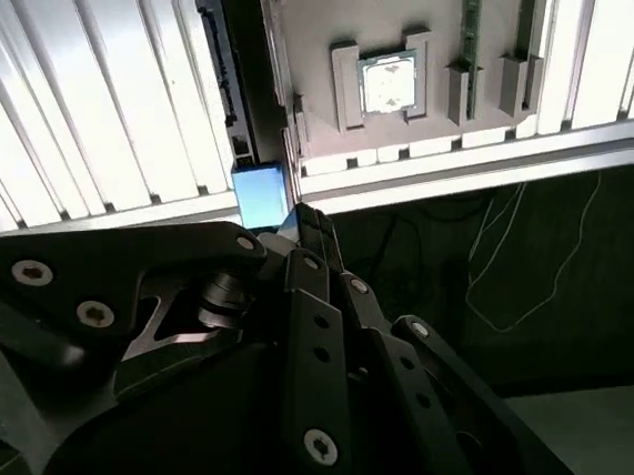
i wonder if the square silver processor chip at (x=388, y=83) is wider than 1 inch
yes

From the camera, how far is the square silver processor chip at (x=388, y=83)? I need it in inches.
11.3

